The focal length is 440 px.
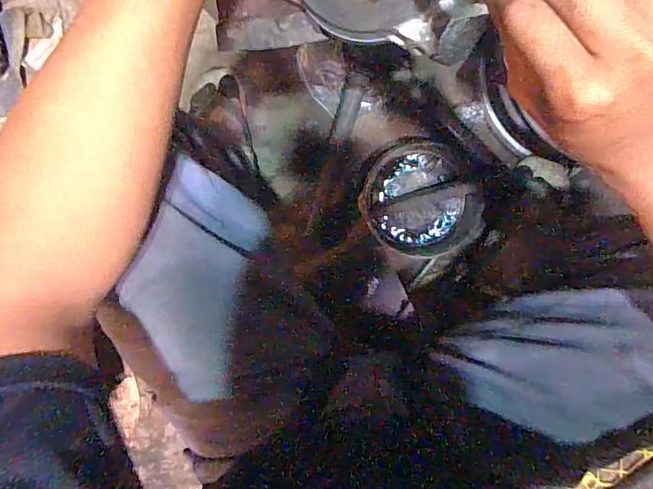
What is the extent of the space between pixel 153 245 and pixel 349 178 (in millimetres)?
507

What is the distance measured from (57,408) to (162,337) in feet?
0.35

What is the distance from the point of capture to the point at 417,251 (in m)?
0.80

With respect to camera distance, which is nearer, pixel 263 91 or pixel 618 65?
pixel 618 65

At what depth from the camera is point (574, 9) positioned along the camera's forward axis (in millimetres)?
182

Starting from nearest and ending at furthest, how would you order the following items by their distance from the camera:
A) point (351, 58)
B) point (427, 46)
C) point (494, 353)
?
point (427, 46) → point (494, 353) → point (351, 58)

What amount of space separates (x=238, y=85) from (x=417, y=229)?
15.91 inches

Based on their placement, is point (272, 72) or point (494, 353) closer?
point (494, 353)

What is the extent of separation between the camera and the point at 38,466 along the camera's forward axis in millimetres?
225

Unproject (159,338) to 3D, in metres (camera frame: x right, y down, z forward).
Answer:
(-0.130, 0.073, 0.346)

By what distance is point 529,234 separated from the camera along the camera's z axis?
74.1 cm

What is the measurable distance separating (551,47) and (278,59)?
0.64 metres

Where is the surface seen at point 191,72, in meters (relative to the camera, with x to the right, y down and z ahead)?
(-0.238, -0.306, 0.785)

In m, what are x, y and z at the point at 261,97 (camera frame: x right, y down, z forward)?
(-0.113, -0.257, 0.771)

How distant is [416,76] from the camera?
28.63 inches

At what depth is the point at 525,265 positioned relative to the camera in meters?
0.75

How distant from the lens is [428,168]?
0.78 metres

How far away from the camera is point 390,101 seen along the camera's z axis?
745 mm

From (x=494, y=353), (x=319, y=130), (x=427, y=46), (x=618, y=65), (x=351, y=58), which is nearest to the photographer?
(x=618, y=65)

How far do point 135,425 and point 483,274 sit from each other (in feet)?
2.36

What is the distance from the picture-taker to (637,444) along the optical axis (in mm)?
350

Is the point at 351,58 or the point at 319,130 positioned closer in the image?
the point at 351,58

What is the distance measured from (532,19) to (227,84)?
64.6 cm
